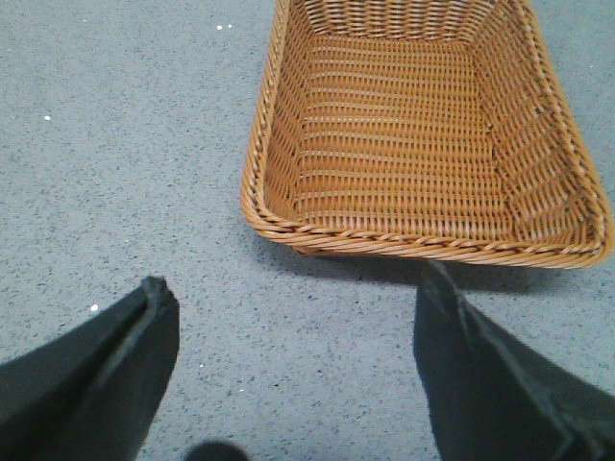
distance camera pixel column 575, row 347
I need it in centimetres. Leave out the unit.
32
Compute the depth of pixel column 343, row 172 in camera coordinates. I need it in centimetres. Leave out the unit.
39
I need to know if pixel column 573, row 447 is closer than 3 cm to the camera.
no
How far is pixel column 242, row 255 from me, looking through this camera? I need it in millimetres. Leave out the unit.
349
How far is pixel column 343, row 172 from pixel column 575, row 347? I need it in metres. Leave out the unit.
0.21
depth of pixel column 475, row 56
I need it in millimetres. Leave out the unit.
488
